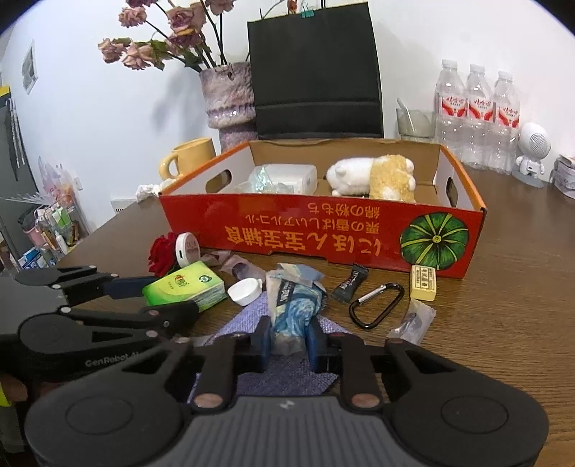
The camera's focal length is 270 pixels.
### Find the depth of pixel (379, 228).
21.0 centimetres

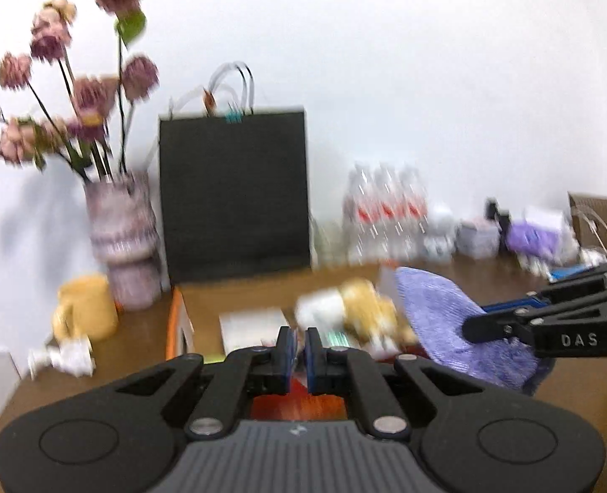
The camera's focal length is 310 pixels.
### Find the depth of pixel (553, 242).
55.2 centimetres

